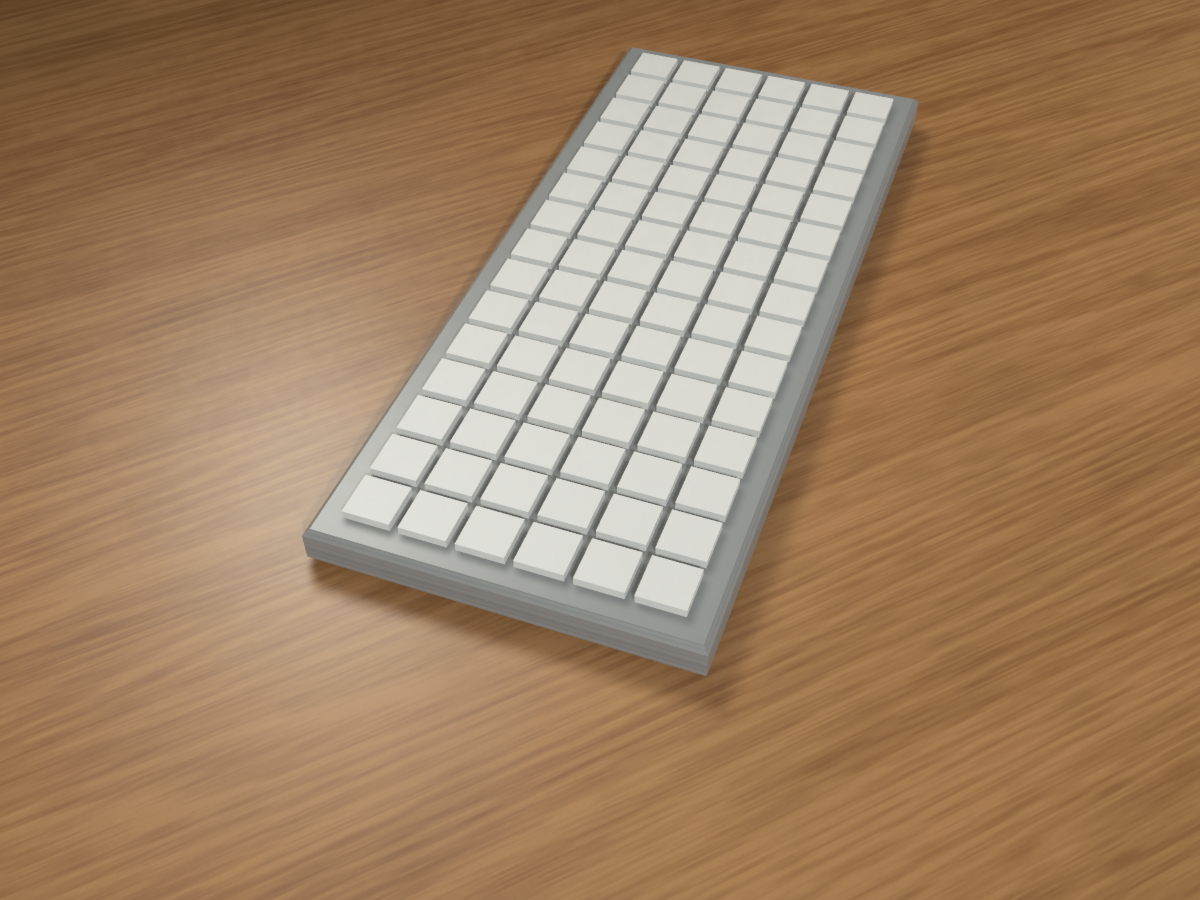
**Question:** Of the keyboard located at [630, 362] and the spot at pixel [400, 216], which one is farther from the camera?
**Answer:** the spot at pixel [400, 216]

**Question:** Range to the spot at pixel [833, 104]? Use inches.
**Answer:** around 22.3in

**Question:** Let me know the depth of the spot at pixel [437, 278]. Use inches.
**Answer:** around 20.4in

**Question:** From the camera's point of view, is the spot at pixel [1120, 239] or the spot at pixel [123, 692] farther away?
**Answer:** the spot at pixel [1120, 239]

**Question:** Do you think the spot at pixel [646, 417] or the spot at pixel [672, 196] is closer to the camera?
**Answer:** the spot at pixel [646, 417]

